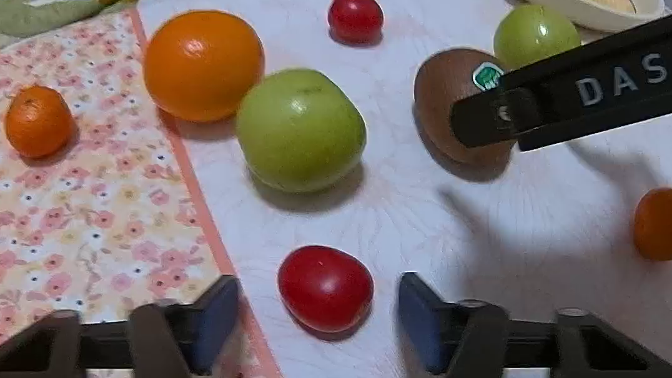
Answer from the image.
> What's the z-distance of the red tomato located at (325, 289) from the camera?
Roughly 0.156 m.
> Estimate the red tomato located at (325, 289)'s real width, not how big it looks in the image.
Around 0.035 m, I'd say.
